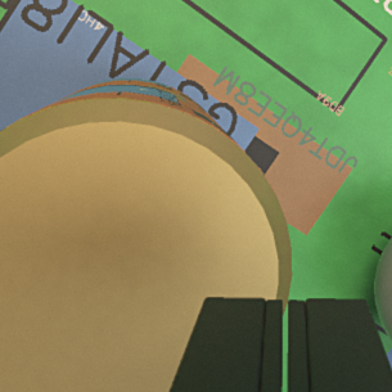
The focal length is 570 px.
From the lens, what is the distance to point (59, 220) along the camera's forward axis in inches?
4.49

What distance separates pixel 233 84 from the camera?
0.22 m

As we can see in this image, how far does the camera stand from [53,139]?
11.0cm

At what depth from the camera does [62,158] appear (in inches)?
4.38

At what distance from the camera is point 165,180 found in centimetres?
11.4

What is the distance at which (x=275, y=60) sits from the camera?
21.8 cm

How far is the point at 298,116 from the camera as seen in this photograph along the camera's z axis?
0.734 feet

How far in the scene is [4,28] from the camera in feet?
0.69

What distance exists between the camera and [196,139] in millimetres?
113
